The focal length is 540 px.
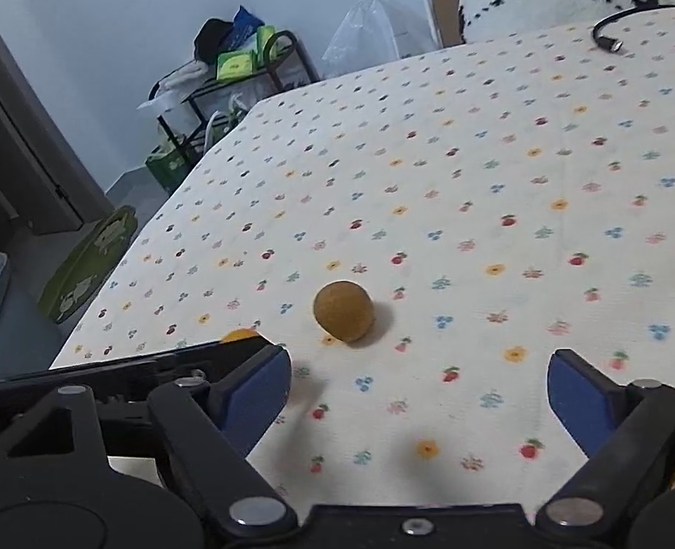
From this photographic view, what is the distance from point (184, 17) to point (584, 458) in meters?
2.152

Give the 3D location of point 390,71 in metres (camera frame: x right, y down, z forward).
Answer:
(0.044, -0.177, 0.449)

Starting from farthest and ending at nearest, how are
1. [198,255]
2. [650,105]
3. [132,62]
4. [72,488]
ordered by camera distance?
[132,62] → [198,255] → [650,105] → [72,488]

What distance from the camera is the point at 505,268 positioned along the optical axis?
8.99 inches

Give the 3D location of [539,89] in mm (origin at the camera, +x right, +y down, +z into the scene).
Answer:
(130, -120, 321)

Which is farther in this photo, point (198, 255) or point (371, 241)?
point (198, 255)

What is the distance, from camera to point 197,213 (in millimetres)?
407

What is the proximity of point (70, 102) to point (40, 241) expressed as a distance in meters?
1.006

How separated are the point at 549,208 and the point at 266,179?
0.727ft

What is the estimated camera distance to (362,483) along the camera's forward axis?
7.36 inches

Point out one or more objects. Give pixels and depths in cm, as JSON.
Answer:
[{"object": "brown round fruit", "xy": [342, 312], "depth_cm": 23.0}]

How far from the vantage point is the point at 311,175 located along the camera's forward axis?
1.210 ft

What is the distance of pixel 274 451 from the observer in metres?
0.216

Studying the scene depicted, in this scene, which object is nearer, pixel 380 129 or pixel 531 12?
pixel 380 129

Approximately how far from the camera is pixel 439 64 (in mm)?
415

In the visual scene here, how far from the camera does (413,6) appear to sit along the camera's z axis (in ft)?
5.078

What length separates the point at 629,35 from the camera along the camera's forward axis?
323mm

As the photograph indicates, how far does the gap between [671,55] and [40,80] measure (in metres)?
2.782
